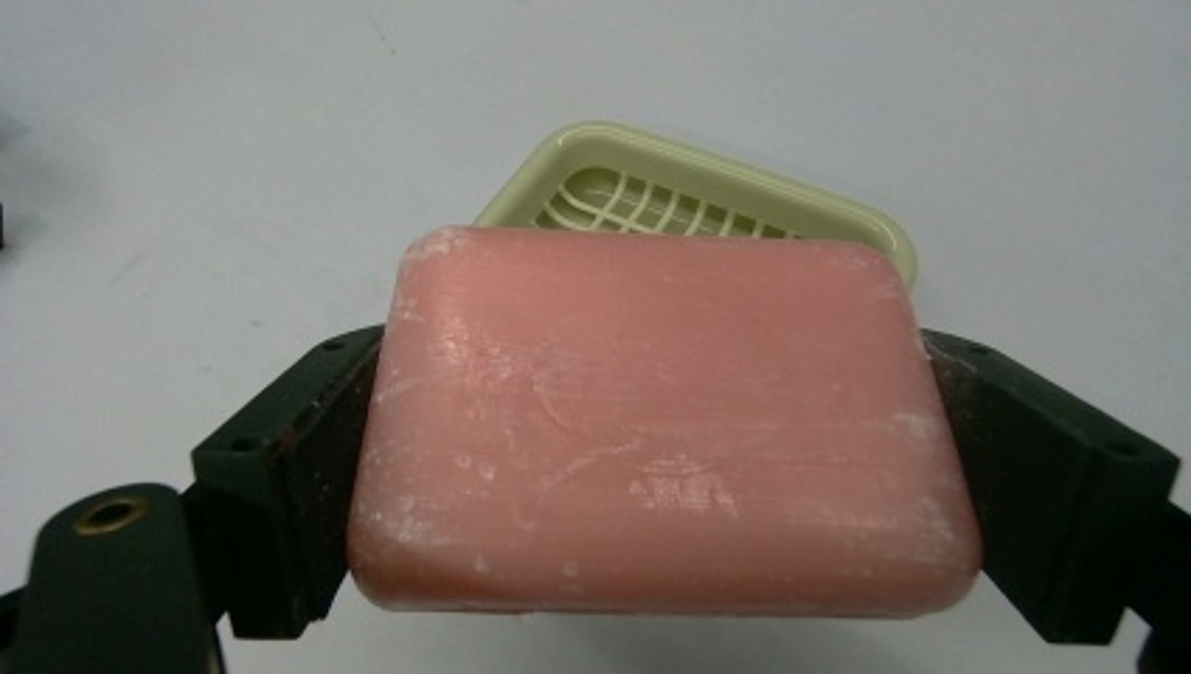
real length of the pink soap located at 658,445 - 7 cm
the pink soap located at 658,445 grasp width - 5 cm
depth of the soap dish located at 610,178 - 21 cm
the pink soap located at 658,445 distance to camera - 7 cm
